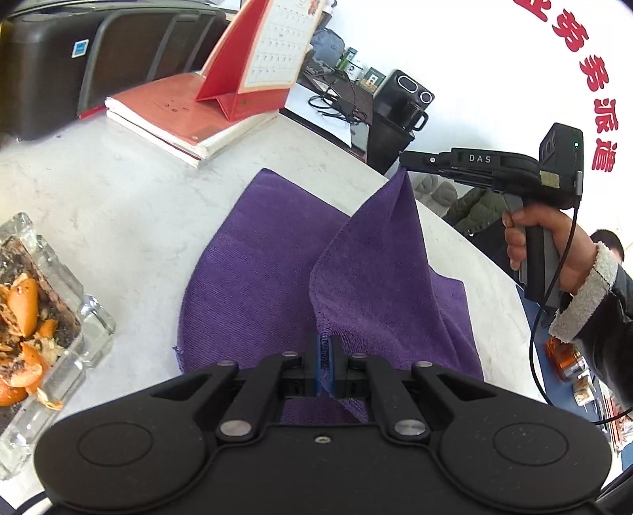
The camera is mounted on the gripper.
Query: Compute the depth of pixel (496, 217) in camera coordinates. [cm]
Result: Depth: 129.0 cm.
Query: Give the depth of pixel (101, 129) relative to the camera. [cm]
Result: 29.4 cm.
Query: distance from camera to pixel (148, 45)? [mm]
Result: 282 mm.
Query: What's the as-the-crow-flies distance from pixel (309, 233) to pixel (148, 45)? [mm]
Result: My estimate is 385 mm.
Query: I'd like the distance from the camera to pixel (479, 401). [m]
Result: That's 0.064 m.
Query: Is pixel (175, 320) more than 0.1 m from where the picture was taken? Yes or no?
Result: yes
